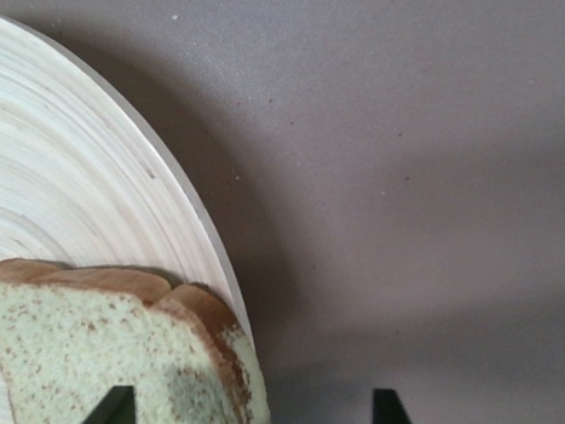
Estimate the distance between the camera and the spot at [96, 418]. Use cm. Roughly is fine.
Maybe 13 cm.
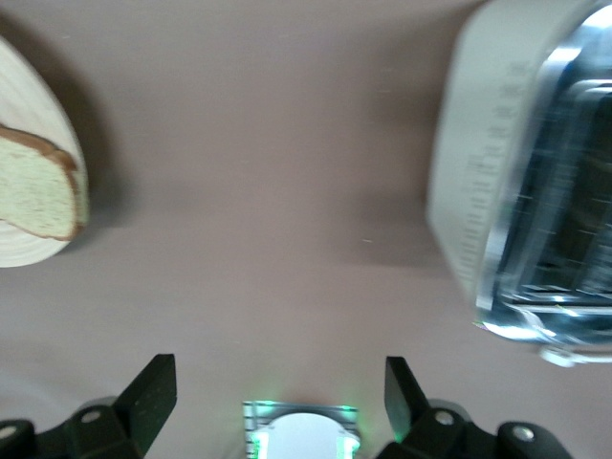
Estimate the distance between the camera and the spot at [38, 326]. Use cm. Roughly is fine.
Maybe 55 cm.
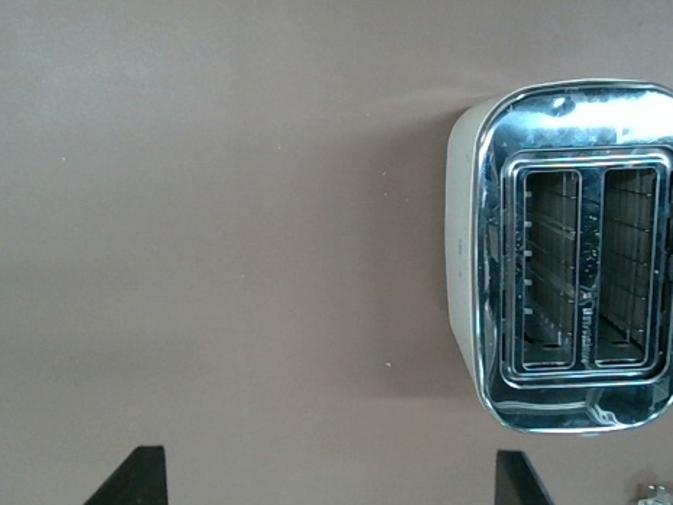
Estimate the distance between the camera and the spot at [213, 252]. Use cm. Roughly is fine.
Maybe 58 cm.
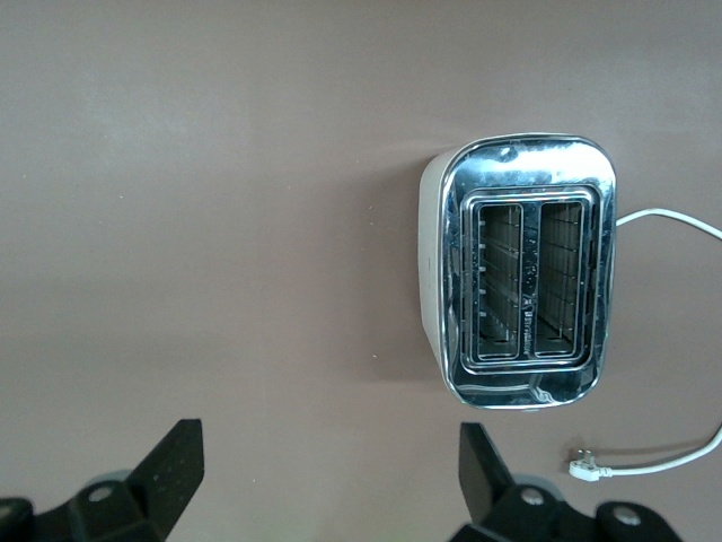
Estimate the distance between the camera and the spot at [346, 137]. Use cm. Roughly is fine.
Maybe 54 cm.
